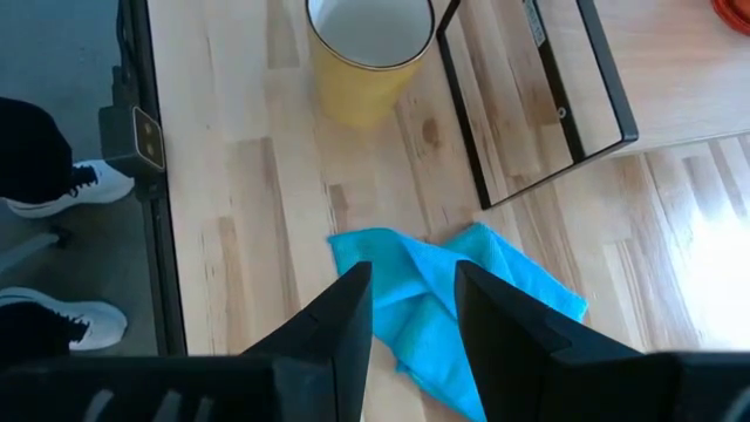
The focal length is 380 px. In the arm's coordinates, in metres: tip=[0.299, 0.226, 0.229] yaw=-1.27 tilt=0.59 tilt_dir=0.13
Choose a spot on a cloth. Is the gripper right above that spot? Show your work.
Cloth: at (415, 324)
Where the gripper would land: (363, 290)
Gap right in the image ~ 0.045 m
Gap up in the image ~ -0.030 m
Image right, in the arm's axes = (cos(yaw), sin(yaw)) = (cos(-1.27), sin(-1.27)) = (0.296, -0.955)
Image up, in the arm's axes = (-sin(yaw), cos(yaw)) = (0.955, 0.296)
Move = gap right * image right + gap up * image up = 0.045 * (0.296, -0.955) + (-0.030) * (0.955, 0.296) = (-0.015, -0.052) m
Target = tip + move = (0.299, 0.226) + (-0.015, -0.052) = (0.284, 0.174) m
Distance to move = sqrt((-0.015)**2 + (-0.052)**2) = 0.054 m
Lined up (within 0.02 m)? 0.054 >= 0.02, so no
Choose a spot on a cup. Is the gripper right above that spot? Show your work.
Cup: at (370, 36)
Where the gripper would land: (363, 290)
Gap right in the image ~ -0.003 m
Gap up in the image ~ 0.190 m
Image right, in the arm's axes = (cos(yaw), sin(yaw)) = (cos(-1.27), sin(-1.27)) = (0.296, -0.955)
Image up, in the arm's axes = (-sin(yaw), cos(yaw)) = (0.955, 0.296)
Move = gap right * image right + gap up * image up = -0.003 * (0.296, -0.955) + 0.190 * (0.955, 0.296) = (0.181, 0.059) m
Target = tip + move = (0.299, 0.226) + (0.181, 0.059) = (0.480, 0.285) m
Distance to move = sqrt(0.181**2 + 0.059**2) = 0.190 m
Lined up (within 0.02 m)? 0.190 >= 0.02, so no
